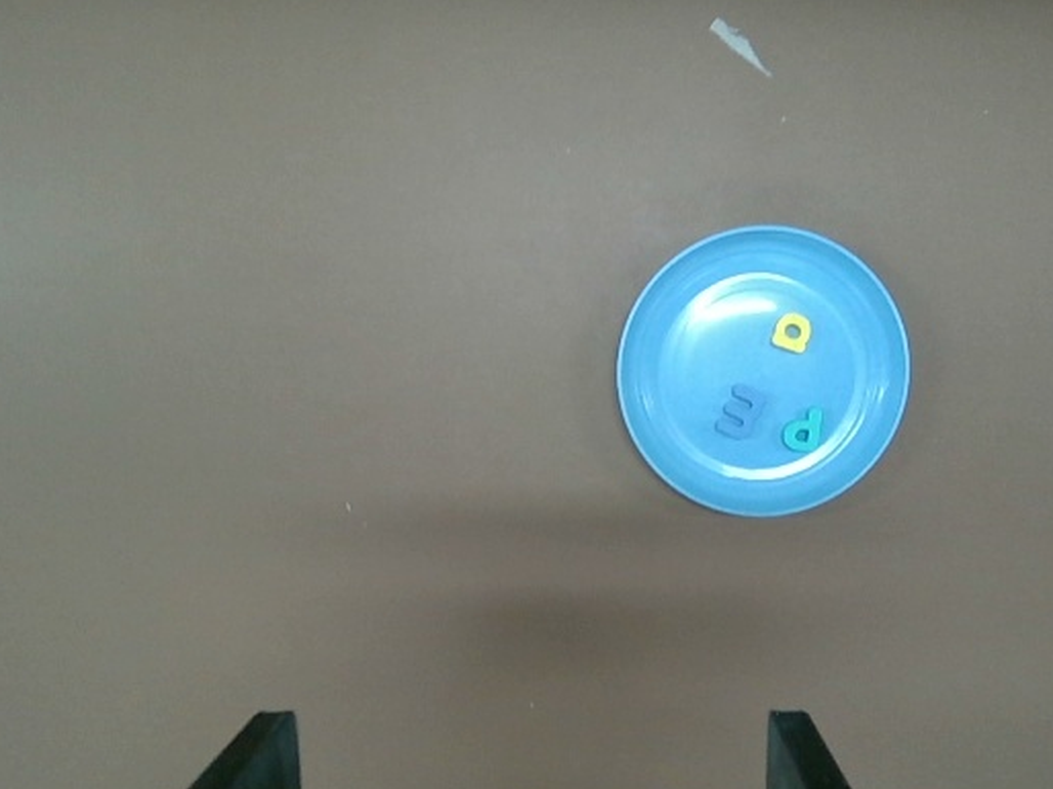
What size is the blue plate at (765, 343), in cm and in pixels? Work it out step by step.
Physical size ≈ 19.7 cm
Opposite edges: (617, 370), (908, 370)
Size in pixels = 908 − 617 = 291 px
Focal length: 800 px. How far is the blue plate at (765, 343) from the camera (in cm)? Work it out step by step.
Depth = focal length × physical size ÷ size in pixels = 800 × 19.7 ÷ 291 = 54.2 cm
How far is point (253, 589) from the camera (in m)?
0.591
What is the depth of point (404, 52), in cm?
54.8
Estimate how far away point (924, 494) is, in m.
0.567
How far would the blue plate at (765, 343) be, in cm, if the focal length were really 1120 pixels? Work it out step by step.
Depth = focal length × physical size ÷ size in pixels = 1120 × 19.7 ÷ 291 = 75.8 cm
